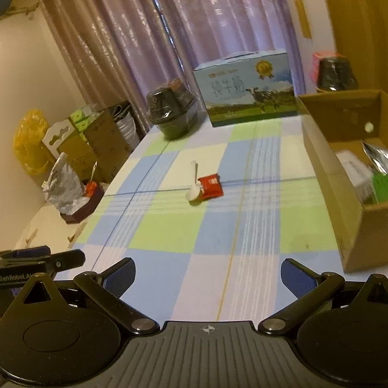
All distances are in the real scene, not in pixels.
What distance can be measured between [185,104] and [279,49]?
344mm

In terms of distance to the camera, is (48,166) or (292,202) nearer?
(292,202)

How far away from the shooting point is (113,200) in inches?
23.51

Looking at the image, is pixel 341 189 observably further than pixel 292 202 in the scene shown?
No

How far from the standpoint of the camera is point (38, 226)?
4.293 feet

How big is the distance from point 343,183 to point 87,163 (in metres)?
1.357

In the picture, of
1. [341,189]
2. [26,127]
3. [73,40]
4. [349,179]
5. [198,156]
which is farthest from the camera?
[73,40]

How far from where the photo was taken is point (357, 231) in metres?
0.185

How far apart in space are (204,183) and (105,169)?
40.76 inches

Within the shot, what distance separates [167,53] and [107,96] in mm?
708

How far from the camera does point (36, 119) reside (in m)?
1.293

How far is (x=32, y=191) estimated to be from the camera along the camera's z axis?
144.1 centimetres

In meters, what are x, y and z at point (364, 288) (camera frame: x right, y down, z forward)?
(0.063, 0.035, 0.060)

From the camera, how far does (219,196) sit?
45.5 cm

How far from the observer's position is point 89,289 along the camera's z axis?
7.3 centimetres

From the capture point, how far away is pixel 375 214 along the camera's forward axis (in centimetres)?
16.4

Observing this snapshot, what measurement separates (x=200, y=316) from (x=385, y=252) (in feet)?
0.872

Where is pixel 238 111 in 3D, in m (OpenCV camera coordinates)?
(0.132, -0.253, 0.638)

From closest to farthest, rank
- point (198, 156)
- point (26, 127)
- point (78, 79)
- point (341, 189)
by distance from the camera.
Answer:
point (341, 189)
point (198, 156)
point (26, 127)
point (78, 79)

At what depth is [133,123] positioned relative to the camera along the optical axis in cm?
169.5

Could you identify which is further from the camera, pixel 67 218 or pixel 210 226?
pixel 67 218

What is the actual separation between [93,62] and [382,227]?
6.872ft
